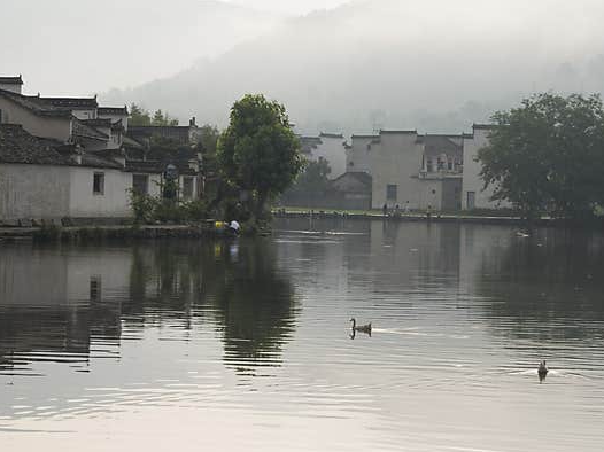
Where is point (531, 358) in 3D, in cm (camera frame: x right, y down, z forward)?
(406, 235, 2440)

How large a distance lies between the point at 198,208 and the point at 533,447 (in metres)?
53.9

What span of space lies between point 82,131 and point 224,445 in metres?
57.0

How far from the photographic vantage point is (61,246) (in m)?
54.1

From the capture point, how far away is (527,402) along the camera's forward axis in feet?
64.1

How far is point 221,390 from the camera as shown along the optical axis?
1976 centimetres

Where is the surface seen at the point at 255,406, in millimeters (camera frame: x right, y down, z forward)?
(-621, 2417, 18423)

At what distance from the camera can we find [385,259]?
56.0m

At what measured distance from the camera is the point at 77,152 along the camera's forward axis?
61591 millimetres

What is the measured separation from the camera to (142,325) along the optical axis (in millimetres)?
27671

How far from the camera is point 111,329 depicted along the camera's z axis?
26739mm

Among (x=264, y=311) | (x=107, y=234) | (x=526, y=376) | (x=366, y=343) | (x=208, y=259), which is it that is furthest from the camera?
(x=107, y=234)

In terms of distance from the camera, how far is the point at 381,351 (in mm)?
24807

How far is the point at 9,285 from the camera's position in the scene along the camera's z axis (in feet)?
115

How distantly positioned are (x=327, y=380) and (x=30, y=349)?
17.9 feet

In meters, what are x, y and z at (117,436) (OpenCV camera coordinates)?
(-2.17, 2.48, 16.25)

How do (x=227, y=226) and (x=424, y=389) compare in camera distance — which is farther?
(x=227, y=226)

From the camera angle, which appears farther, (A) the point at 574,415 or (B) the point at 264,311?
(B) the point at 264,311

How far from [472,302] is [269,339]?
1116 cm

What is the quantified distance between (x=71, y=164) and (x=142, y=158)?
62.1 ft

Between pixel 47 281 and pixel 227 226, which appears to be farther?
pixel 227 226

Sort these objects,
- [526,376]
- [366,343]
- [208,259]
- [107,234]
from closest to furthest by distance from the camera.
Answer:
[526,376], [366,343], [208,259], [107,234]

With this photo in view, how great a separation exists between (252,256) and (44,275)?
1606cm
